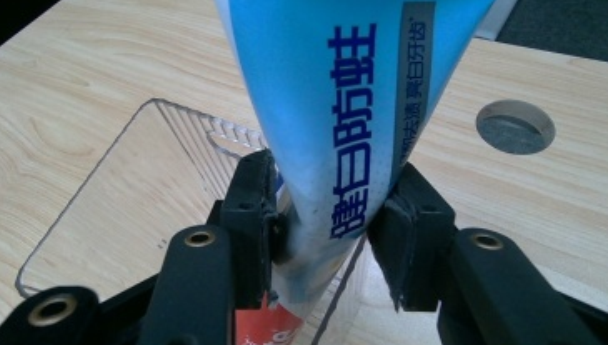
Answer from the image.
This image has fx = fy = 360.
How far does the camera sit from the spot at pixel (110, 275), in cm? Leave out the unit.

16.5

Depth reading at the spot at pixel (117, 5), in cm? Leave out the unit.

43.7

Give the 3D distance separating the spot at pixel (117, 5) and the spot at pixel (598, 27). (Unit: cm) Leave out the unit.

138.2

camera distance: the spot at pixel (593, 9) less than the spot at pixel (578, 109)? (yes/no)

No.

